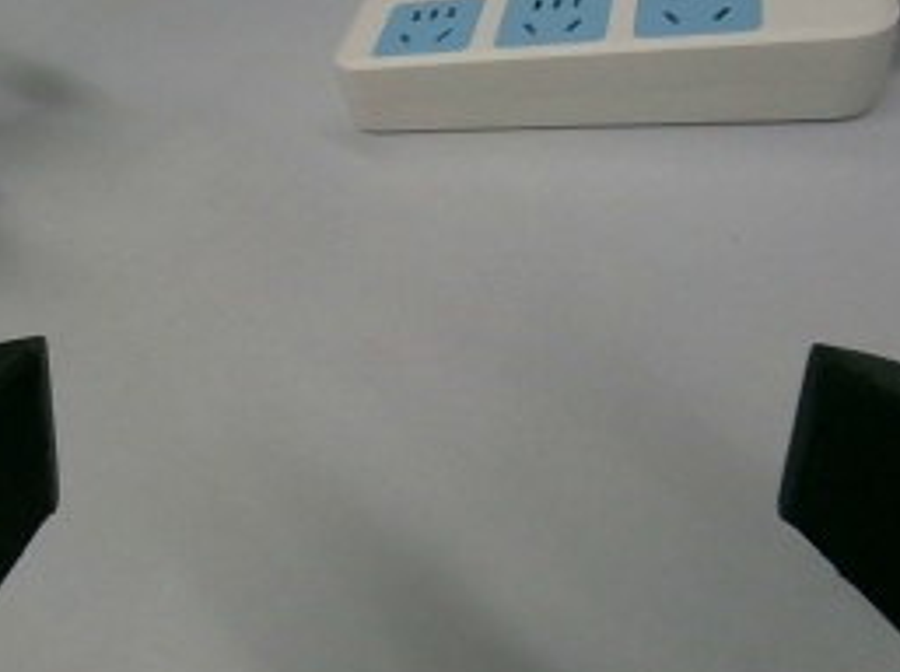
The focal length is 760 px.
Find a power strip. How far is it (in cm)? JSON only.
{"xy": [719, 26], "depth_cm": 21.9}
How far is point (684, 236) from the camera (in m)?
0.210
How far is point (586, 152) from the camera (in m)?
0.243
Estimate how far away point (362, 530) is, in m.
0.182
